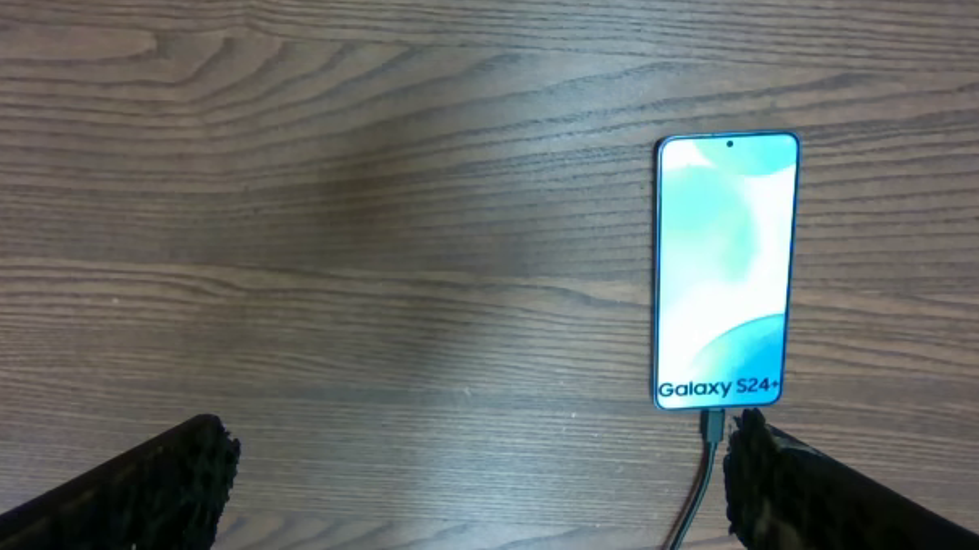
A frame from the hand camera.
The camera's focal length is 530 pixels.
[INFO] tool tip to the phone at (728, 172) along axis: 20 cm
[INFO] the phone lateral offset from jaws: 13 cm to the right
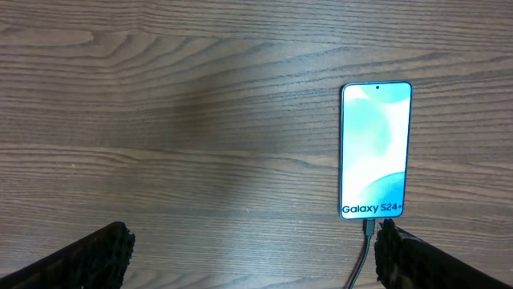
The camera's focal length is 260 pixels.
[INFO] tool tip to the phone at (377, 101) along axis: 20 cm
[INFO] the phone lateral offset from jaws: 13 cm to the right
